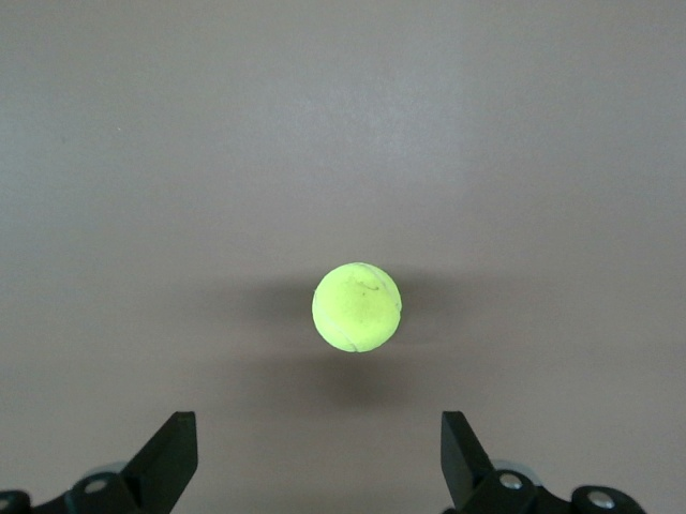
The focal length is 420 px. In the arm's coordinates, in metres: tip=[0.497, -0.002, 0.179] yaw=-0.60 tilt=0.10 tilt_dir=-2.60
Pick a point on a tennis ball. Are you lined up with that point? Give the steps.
Tennis ball: at (356, 302)
Spot straight below the gripper: (339, 315)
Gap right in the image ≈ 0.013 m
Gap up in the image ≈ 0.010 m
Image right, in the arm's axes = (cos(yaw), sin(yaw)) = (cos(-0.60), sin(-0.60)) = (0.825, -0.565)
Image up, in the arm's axes = (-sin(yaw), cos(yaw)) = (0.565, 0.825)
Move = gap right * image right + gap up * image up = 0.013 * (0.825, -0.565) + 0.010 * (0.565, 0.825) = (0.016, 0.001) m
Target = tip + move = (0.497, -0.002) + (0.016, 0.001) = (0.513, -0.001) m
Distance to move = sqrt(0.016^2 + 0.001^2) = 0.016 m
Lined up (within 0.02 m)? 0.016 < 0.02, so yes
